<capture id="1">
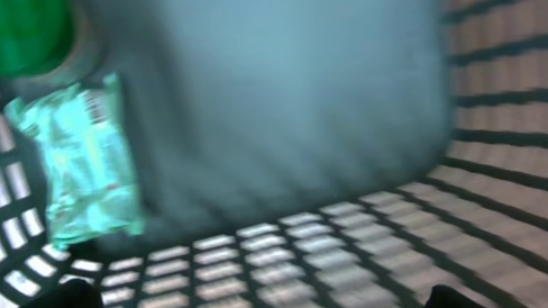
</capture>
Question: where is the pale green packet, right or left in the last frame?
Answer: left

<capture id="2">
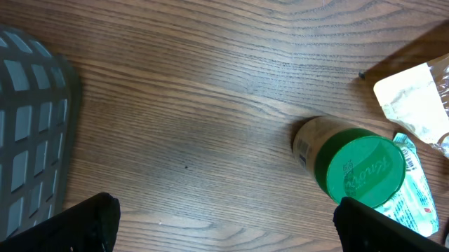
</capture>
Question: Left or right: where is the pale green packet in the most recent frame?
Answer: right

